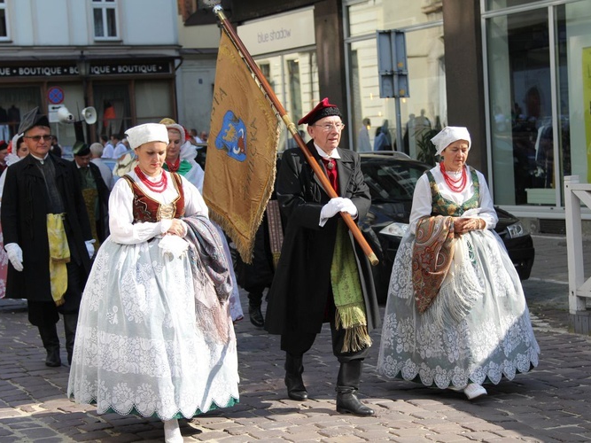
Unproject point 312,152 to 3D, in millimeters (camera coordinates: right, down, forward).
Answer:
(108, -439, 6730)

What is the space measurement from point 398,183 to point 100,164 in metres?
3.75

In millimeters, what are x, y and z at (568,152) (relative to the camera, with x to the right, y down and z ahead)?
(4113, -1035, 15820)

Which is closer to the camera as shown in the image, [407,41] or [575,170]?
[575,170]

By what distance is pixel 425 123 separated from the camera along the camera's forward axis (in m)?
19.0

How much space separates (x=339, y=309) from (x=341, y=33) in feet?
49.6

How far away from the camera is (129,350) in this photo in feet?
19.2

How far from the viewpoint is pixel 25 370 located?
27.7 ft

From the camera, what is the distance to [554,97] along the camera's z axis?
52.2 feet

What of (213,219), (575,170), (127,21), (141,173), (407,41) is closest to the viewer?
(141,173)

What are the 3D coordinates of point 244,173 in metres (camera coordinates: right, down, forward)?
(-0.36, -0.34, 7.47)

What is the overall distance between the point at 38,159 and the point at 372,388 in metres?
3.34

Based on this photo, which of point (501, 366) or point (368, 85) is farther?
point (368, 85)

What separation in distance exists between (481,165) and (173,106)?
932 inches

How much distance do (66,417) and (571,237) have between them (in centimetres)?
453

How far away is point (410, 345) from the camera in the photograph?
23.3ft

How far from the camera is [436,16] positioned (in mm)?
18321

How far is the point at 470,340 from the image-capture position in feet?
22.4

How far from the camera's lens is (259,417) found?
21.5ft

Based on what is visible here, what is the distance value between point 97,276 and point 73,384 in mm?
657

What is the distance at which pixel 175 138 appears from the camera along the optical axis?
8338mm

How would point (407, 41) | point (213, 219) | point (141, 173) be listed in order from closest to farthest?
point (141, 173) < point (213, 219) < point (407, 41)

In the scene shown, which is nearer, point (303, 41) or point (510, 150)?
point (510, 150)
